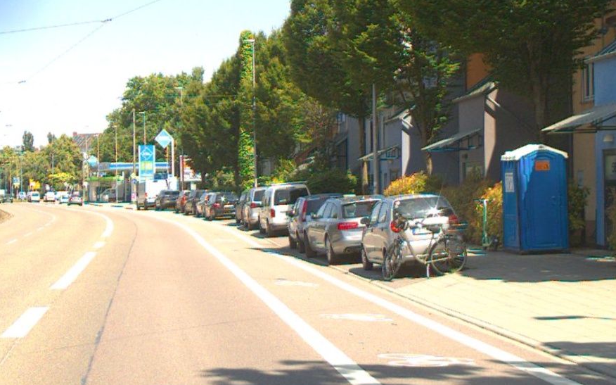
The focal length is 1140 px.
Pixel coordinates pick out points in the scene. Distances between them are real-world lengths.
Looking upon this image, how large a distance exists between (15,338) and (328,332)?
11.5ft

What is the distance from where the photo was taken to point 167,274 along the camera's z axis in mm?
20821

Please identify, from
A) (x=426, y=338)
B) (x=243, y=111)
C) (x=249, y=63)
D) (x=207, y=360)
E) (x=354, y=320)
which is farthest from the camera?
(x=249, y=63)

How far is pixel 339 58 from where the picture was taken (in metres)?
41.3

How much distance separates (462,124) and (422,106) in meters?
4.06

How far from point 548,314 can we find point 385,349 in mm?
4417

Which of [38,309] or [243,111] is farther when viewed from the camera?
[243,111]

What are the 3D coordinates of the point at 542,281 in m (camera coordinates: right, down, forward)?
(3.84, 1.39, 19.29)

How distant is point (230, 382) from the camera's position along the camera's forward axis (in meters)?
9.29

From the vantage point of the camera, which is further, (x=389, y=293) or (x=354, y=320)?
(x=389, y=293)

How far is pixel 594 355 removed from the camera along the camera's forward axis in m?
11.6

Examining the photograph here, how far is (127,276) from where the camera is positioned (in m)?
20.1

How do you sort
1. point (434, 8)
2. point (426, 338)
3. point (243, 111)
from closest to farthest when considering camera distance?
point (426, 338)
point (434, 8)
point (243, 111)

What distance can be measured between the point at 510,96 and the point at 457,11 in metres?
6.87

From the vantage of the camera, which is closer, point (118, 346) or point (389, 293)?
point (118, 346)

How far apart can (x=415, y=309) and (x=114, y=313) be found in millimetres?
4436

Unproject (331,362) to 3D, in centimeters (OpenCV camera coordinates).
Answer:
(21, 149, 1049)

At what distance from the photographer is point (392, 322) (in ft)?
47.4

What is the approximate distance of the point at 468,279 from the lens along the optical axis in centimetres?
2033

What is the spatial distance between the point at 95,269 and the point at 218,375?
12636 millimetres

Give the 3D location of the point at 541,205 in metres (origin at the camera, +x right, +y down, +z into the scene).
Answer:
(5.01, 0.26, 25.37)

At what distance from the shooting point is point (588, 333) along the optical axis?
13.2 meters

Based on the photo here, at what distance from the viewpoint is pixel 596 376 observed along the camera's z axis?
33.8 ft
